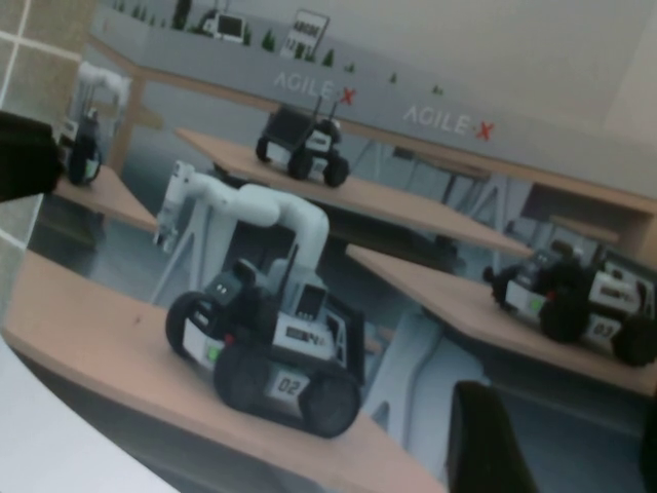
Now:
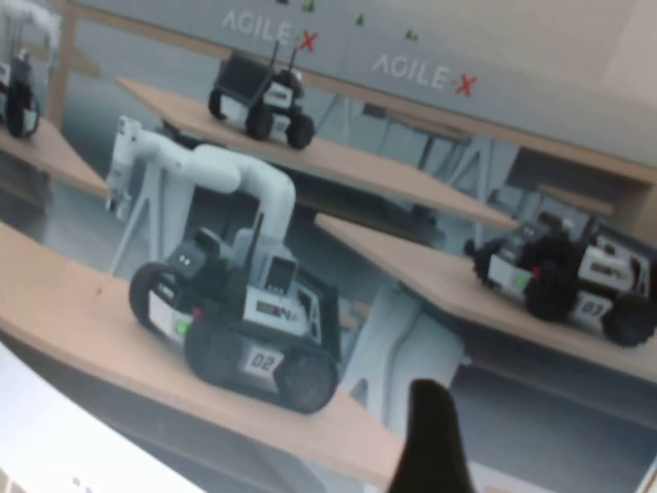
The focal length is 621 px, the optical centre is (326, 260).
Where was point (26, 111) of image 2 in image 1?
[88, 161]
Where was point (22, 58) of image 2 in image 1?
[90, 115]
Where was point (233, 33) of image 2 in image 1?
[283, 90]
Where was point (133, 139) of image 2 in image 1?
[186, 180]
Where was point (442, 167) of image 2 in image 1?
[464, 202]
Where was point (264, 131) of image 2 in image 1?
[304, 172]
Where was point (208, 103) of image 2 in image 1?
[256, 148]
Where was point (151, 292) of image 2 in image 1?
[187, 320]
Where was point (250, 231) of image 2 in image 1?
[285, 261]
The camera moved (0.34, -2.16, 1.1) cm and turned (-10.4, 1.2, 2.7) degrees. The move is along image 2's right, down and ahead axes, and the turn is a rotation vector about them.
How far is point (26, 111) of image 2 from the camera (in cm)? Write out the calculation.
Match in image 1: (88, 161)
Lens distortion: small
Without the rotation = (88, 161) rotated by (10.4, -1.2, -2.7) degrees = (54, 52)
Disparity in y = 52 - 111 = -59 px
Pixels from centre = 52 - 260 = -208 px
Depth = (focal length * move down - pixels from centre * move ahead) / disparity = (621 * (-2.16) - (-208) * 1.1) / (-59) = (-1341.36 - (-228.8)) / (-59) = -1112.56 / (-59) = 18.9 cm
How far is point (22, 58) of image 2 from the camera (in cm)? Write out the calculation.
Match in image 1: (90, 115)
Lens distortion: small
Without the rotation = (90, 115) rotated by (10.4, -1.2, -2.7) degrees = (50, 0)
Disparity in y = 0 - 58 = -58 px
Pixels from centre = 0 - 260 = -260 px
Depth = (focal length * move down - pixels from centre * move ahead) / disparity = (621 * (-2.16) - (-260) * 1.1) / (-58) = (-1341.36 - (-286)) / (-58) = -1055.36 / (-58) = 18.2 cm
